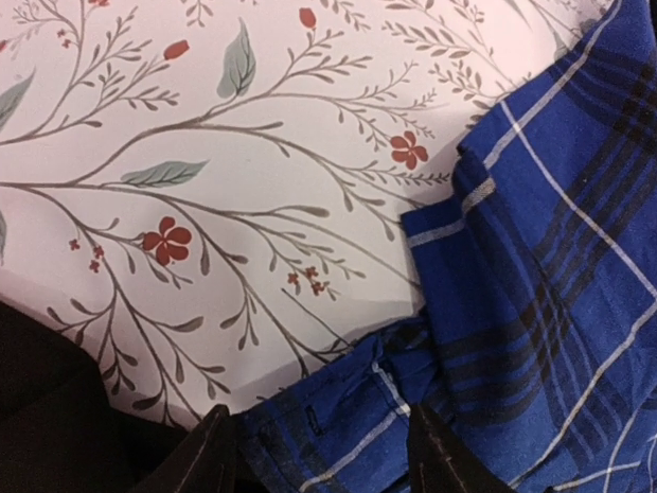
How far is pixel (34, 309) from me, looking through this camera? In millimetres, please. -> 98 millimetres or so.
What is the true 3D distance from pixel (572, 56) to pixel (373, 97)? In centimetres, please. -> roughly 12.4 centimetres
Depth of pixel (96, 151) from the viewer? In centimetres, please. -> Somewhere near 10.3 centimetres.
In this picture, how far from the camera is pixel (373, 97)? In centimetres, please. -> Looks like 12.4 centimetres.
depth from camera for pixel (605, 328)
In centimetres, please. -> Approximately 11.6 centimetres.
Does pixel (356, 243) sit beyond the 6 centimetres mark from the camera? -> yes
